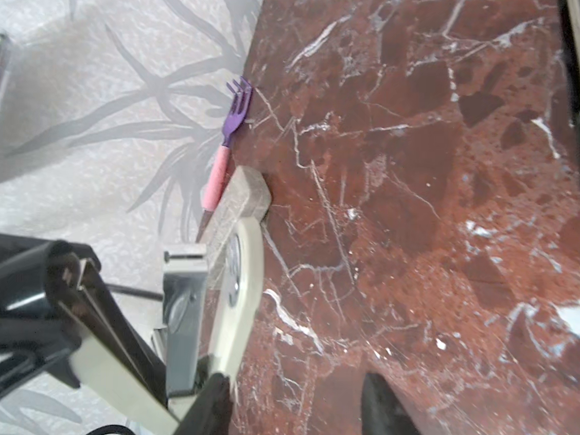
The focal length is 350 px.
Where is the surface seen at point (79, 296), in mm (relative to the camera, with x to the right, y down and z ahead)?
(-78, 27, 132)

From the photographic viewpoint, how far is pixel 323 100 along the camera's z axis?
1.264ft

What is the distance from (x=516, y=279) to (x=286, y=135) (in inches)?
12.02

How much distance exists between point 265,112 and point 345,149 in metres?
0.204

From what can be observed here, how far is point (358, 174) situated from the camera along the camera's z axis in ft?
1.038

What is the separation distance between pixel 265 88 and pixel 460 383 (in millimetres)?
433

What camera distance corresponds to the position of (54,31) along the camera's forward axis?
532 mm

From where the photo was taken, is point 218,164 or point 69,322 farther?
point 218,164

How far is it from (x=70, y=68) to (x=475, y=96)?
0.604 meters

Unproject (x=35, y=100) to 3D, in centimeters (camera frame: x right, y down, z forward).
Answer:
(-40.6, -17.6, 54.4)

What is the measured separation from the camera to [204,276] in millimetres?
135

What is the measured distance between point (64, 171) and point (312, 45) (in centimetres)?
46.2

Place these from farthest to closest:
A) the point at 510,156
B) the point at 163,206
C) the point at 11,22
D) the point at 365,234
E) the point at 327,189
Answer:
the point at 163,206
the point at 11,22
the point at 327,189
the point at 365,234
the point at 510,156

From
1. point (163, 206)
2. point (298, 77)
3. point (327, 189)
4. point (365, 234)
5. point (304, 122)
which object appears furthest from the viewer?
point (163, 206)

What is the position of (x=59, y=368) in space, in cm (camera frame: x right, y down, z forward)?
(-9.0, 5.5, 14.2)

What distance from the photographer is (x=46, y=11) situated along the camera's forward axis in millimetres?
520

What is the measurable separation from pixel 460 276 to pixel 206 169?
571 millimetres

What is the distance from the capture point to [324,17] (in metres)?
0.416

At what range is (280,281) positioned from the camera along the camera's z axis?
1.279 feet

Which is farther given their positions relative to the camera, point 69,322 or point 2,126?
point 2,126

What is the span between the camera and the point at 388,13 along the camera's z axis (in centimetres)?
32.2

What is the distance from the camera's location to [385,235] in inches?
10.99

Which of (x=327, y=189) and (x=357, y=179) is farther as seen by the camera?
(x=327, y=189)
